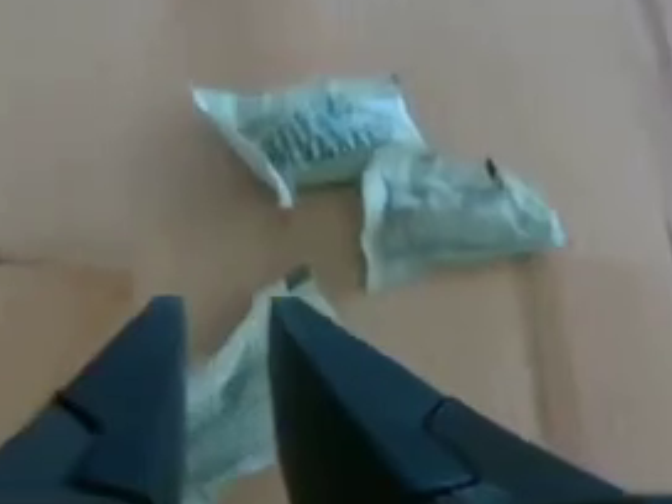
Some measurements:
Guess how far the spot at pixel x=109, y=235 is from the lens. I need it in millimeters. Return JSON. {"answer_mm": 168}
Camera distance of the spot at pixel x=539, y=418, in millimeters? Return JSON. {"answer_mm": 185}
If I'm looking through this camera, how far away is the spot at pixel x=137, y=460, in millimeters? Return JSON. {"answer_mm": 64}
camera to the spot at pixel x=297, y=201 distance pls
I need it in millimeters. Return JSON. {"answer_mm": 184}
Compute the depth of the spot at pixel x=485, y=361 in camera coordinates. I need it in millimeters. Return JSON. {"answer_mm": 186}
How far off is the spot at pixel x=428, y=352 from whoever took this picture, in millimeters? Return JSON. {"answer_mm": 182}
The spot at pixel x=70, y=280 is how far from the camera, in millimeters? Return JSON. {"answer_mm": 162}
